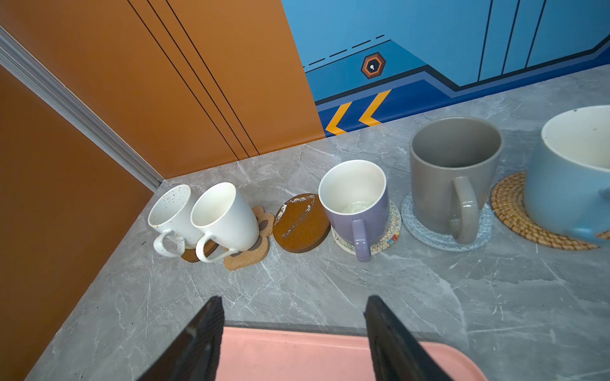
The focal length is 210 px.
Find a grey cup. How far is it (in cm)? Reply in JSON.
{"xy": [452, 175], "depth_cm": 20.6}
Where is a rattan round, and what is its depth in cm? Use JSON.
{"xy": [514, 217], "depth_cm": 26.0}
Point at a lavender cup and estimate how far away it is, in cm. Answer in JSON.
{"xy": [358, 201], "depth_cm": 34.6}
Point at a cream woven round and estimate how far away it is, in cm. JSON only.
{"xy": [391, 231], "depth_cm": 30.8}
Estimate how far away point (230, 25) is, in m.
0.415
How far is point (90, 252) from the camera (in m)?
0.557
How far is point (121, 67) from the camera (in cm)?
50.2
